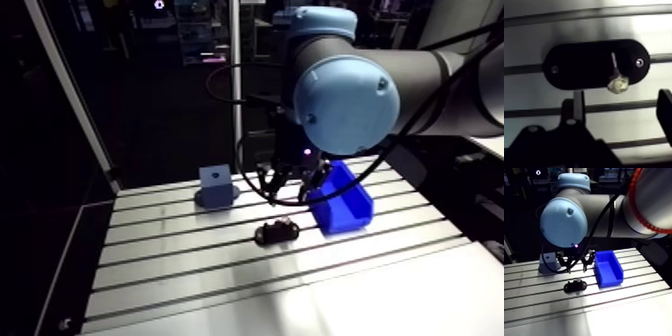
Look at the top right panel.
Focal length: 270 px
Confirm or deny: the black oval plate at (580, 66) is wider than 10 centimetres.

No.

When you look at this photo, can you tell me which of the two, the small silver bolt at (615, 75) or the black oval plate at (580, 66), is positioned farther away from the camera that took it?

The black oval plate.

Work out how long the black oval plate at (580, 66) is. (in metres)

About 0.10 metres.

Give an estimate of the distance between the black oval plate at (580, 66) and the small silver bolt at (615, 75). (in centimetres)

About 5 centimetres.

